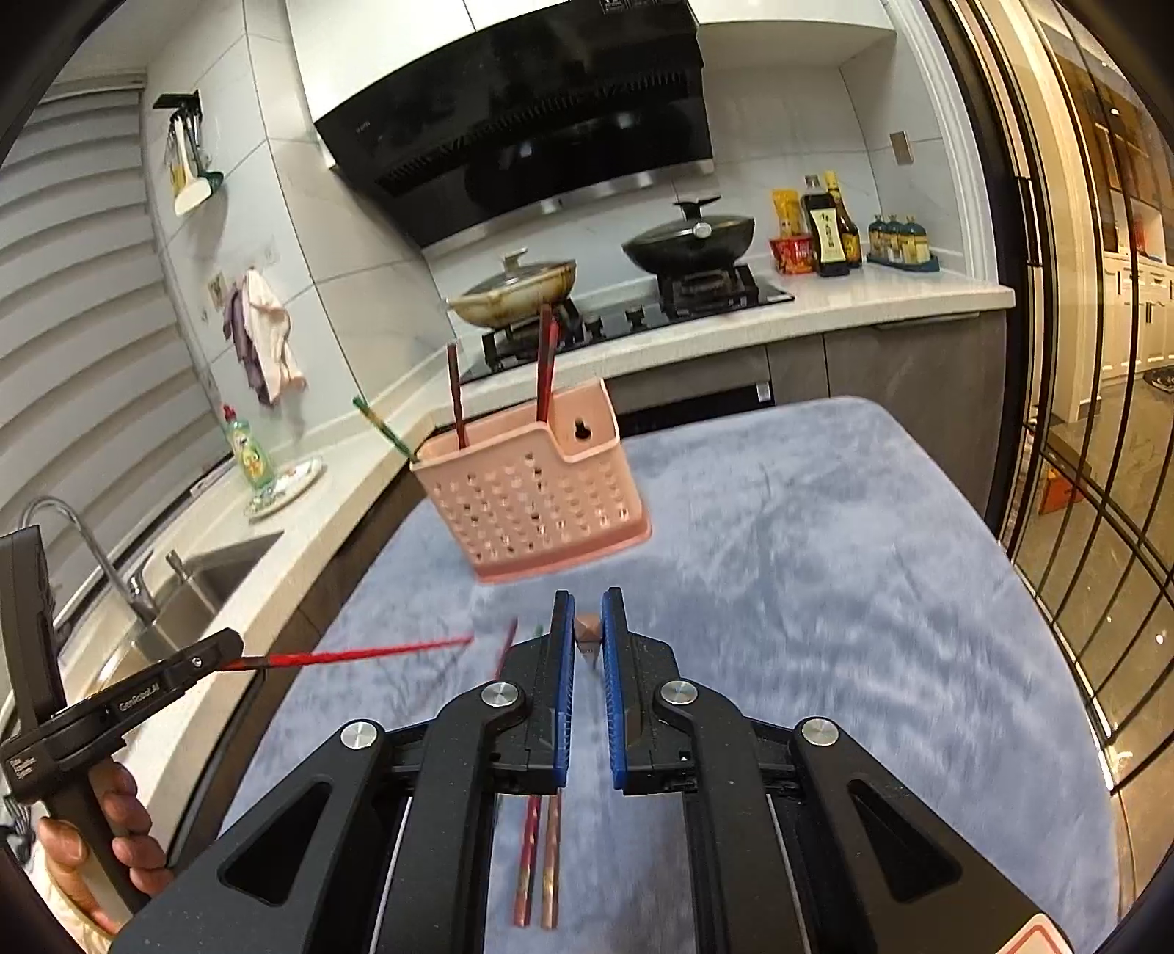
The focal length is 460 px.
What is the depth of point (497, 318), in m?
0.96
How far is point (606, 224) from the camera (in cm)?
115.8
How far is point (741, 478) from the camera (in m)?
0.46
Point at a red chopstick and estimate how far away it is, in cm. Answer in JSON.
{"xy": [454, 382], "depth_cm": 41.4}
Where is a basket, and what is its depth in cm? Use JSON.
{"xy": [536, 498], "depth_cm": 39.8}
